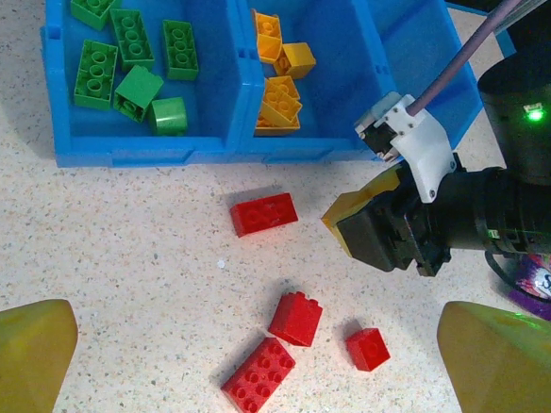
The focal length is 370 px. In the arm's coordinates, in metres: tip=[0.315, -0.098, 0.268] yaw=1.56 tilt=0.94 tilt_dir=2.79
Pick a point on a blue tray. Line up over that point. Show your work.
Blue tray: at (376, 42)
Spot straight below the gripper: (131, 330)
Error right in the image ≈ 0.200 m
Error up in the image ≈ 0.286 m
Image right, in the arm's axes = (cos(yaw), sin(yaw)) = (cos(1.56), sin(1.56)) = (0.011, 1.000)
Image up, in the arm's axes = (-sin(yaw), cos(yaw)) = (-1.000, 0.011)
Move = error right × image right + error up × image up = 0.200 × (0.011, 1.000) + 0.286 × (-1.000, 0.011) = (-0.284, 0.203) m
New position = tip + move = (0.315, -0.098) + (-0.284, 0.203) = (0.031, 0.105) m
Length of the move = √((-0.284)² + 0.203²) = 0.349 m
Lined up before the move (within 0.02 m)? 0.349 ≥ 0.02, so no
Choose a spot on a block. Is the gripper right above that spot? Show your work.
Block: at (253, 384)
Spot straight below the gripper: (131, 330)
Error right in the image ≈ 0.105 m
Error up in the image ≈ -0.042 m
Image right, in the arm's axes = (cos(yaw), sin(yaw)) = (cos(1.56), sin(1.56)) = (0.011, 1.000)
Image up, in the arm's axes = (-sin(yaw), cos(yaw)) = (-1.000, 0.011)
Move = error right × image right + error up × image up = 0.105 × (0.011, 1.000) + (-0.042) × (-1.000, 0.011) = (0.043, 0.105) m
New position = tip + move = (0.315, -0.098) + (0.043, 0.105) = (0.358, 0.007) m
Length of the move = √(0.043² + 0.105²) = 0.113 m
Lined up (within 0.02 m)? 0.113 ≥ 0.02, so no
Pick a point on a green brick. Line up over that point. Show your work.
Green brick: at (91, 5)
Spot straight below the gripper: (131, 330)
Error right in the image ≈ -0.083 m
Error up in the image ≈ 0.314 m
Image right, in the arm's axes = (cos(yaw), sin(yaw)) = (cos(1.56), sin(1.56)) = (0.011, 1.000)
Image up, in the arm's axes = (-sin(yaw), cos(yaw)) = (-1.000, 0.011)
Move = error right × image right + error up × image up = -0.083 × (0.011, 1.000) + 0.314 × (-1.000, 0.011) = (-0.315, -0.080) m
New position = tip + move = (0.315, -0.098) + (-0.315, -0.080) = (0.000, -0.178) m
Length of the move = √((-0.315)² + (-0.080)²) = 0.325 m
Lined up before the move (within 0.02 m)? 0.325 ≥ 0.02, so no
